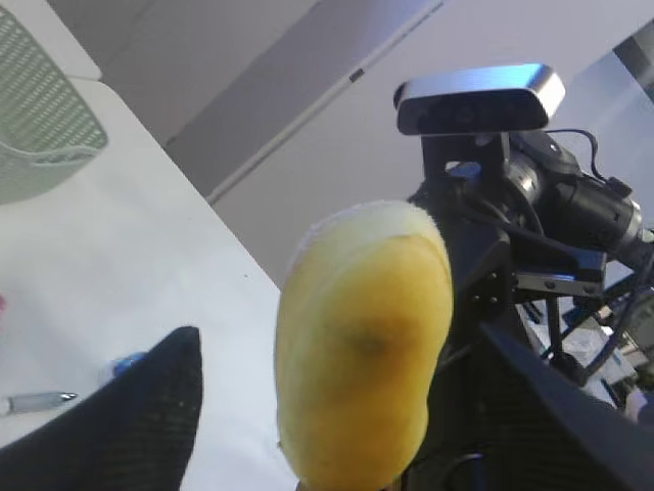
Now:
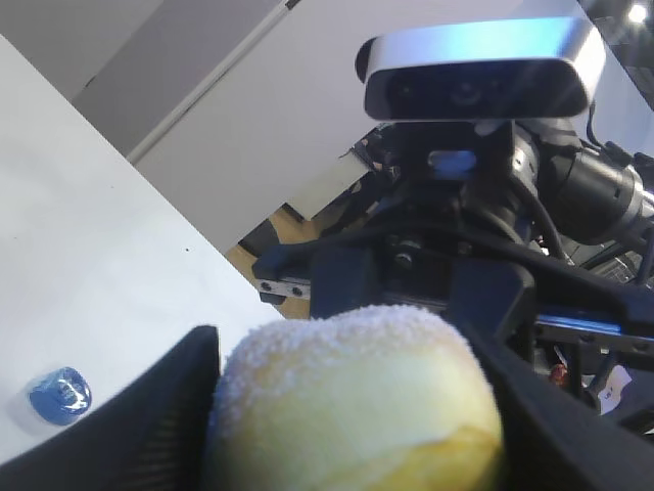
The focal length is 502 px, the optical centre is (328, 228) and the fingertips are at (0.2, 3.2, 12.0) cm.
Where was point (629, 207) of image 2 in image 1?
[628, 230]
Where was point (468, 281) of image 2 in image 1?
[467, 240]
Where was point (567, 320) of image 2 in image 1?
[537, 274]
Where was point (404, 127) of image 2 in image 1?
[428, 143]
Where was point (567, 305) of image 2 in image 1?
[539, 265]
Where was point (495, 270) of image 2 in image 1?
[481, 230]
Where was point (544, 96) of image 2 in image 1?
[517, 116]
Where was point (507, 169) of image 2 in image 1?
[501, 172]
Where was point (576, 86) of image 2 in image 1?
[539, 109]
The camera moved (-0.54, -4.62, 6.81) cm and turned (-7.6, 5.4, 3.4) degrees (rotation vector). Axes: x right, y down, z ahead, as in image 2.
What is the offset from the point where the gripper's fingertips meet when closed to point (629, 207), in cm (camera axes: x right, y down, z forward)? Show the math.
In image 1: (628, 230)
Lens distortion: small
Corrected for the turn = (628, 230) rotated by (7.6, -5.4, -3.4) degrees = (567, 149)
Parallax in x = 567 - 629 = -62 px
Pixels from centre = 567 - 328 = 239 px
Depth = (focal length · move right - pixels from centre · move ahead) / parallax = (502 · (-0.54) - 239 · 6.81) / (-62) = (-271.08 - 1627.59) / (-62) = -1898.67 / (-62) = 30.6 cm
Right of the camera = (x - centre x) · depth / focal length = (629 - 328) · 30.6 / 502 = 18.3 cm
Down from the camera = (y - centre y) · depth / focal length = (207 - 228) · 30.6 / 502 = -1.3 cm
From the fingertips = (right, down, depth) - fingertips = (18.3, -1.3, 30.6) - (0.2, 3.2, 12.0) = (18.1, -4.5, 18.6) cm
Would closing now pinch that exact spot? no
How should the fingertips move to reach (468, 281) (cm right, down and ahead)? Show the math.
In image 1: (467, 240)
Lens distortion: small
Corrected for the turn = (467, 240) rotated by (7.6, -5.4, -3.4) degrees = (416, 167)
Parallax in y = 167 - 281 = -114 px
Pixels from centre = 167 - 228 = -61 px
Depth = (focal length · move down - pixels from centre · move ahead) / parallax = (502 · (-4.62) - (-61) · 6.81) / (-114) = (-2319.24 - (-415.41)) / (-114) = -1903.83 / (-114) = 16.7 cm
Right of the camera = (x - centre x) · depth / focal length = (468 - 328) · 16.7 / 502 = 4.7 cm
Down from the camera = (y - centre y) · depth / focal length = (281 - 228) · 16.7 / 502 = 1.8 cm
From the fingertips = (right, down, depth) - fingertips = (4.7, 1.8, 16.7) - (0.2, 3.2, 12.0) = (4.5, -1.4, 4.7) cm
Would closing now pinch that exact spot? no
